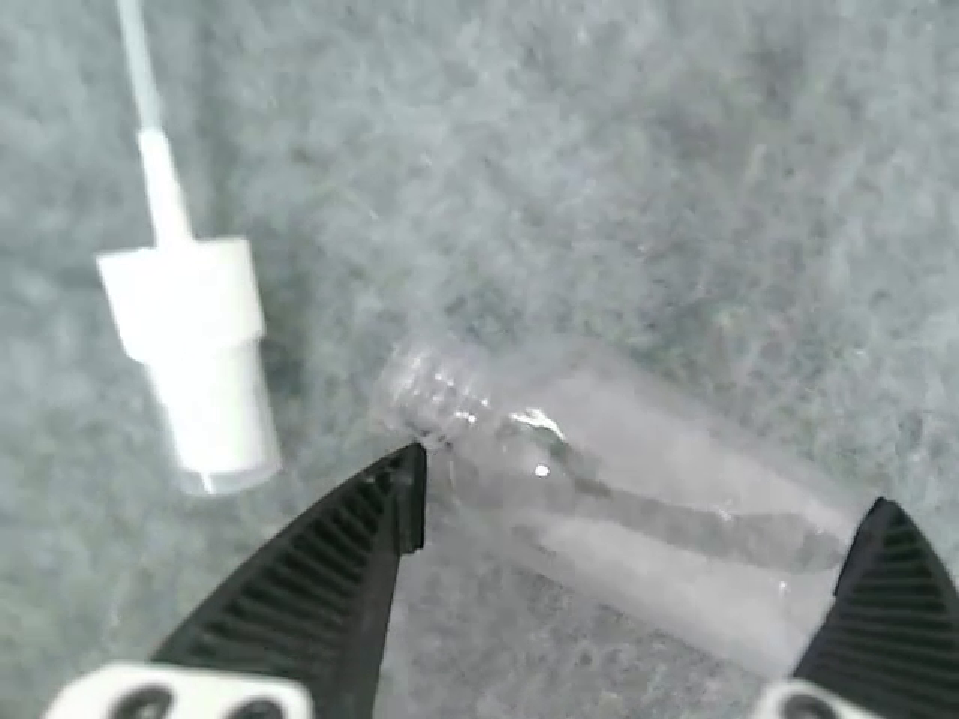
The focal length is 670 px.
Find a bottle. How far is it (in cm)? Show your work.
Pixel: (591, 472)
Edges: (554, 578), (665, 384)
Span in the image = sqrt((665 - 554)^2 + (578 - 384)^2) = 224 px
Physical span: about 5.0 cm
Distance = focal length * physical span / span in the image = 670 * 5.0 / 224 = 15.0 cm
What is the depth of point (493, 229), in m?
0.14
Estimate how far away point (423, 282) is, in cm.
13.6
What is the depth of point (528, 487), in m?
0.14
